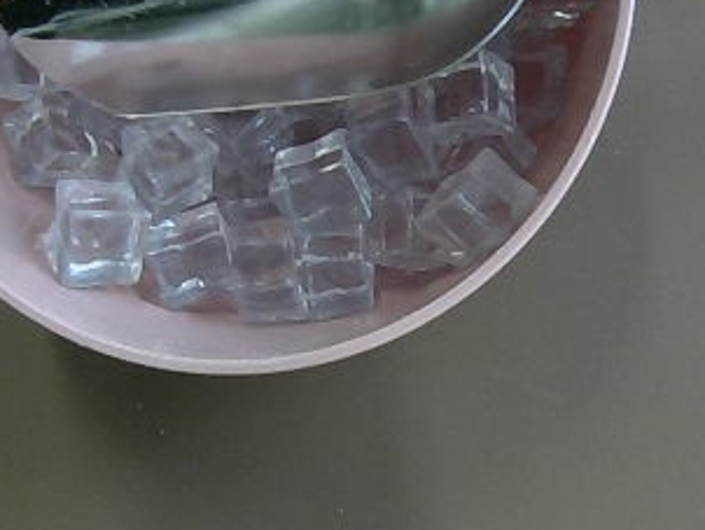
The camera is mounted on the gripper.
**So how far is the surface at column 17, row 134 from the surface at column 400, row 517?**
Around 169 millimetres, point to point.

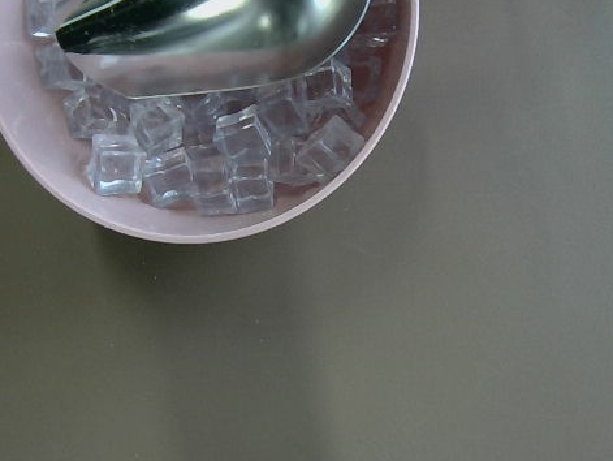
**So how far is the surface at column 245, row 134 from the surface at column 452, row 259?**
Around 140 millimetres, point to point.

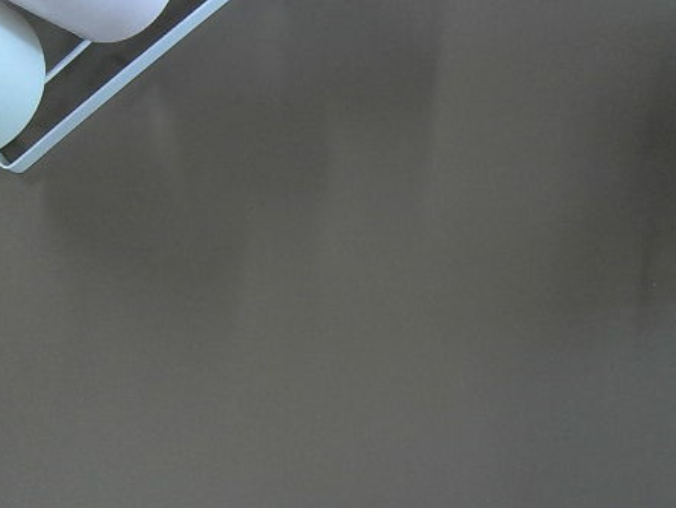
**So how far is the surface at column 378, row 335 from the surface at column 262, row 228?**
Around 86 millimetres, point to point.

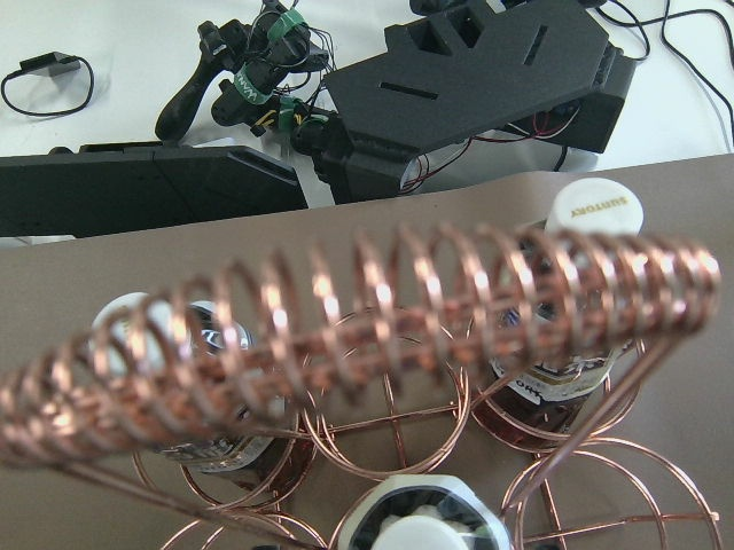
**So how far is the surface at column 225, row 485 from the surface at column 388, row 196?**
Around 254 millimetres, point to point.

